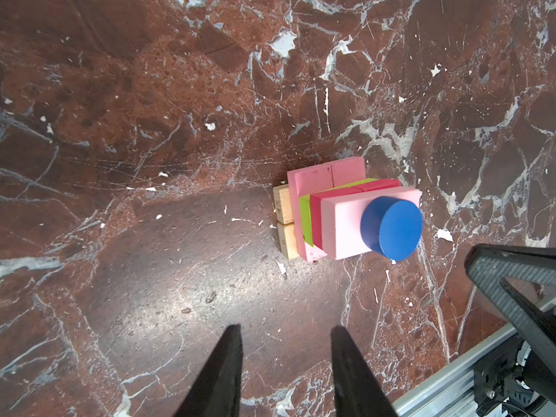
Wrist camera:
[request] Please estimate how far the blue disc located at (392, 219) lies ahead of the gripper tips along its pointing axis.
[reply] about 2.1 in
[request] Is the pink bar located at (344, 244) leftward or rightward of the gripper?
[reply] right
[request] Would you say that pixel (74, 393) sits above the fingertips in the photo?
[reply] nope
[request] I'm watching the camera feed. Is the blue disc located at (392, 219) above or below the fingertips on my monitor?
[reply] above
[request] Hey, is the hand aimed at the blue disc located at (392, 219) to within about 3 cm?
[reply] nope
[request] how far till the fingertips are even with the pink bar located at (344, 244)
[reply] about 2.2 in
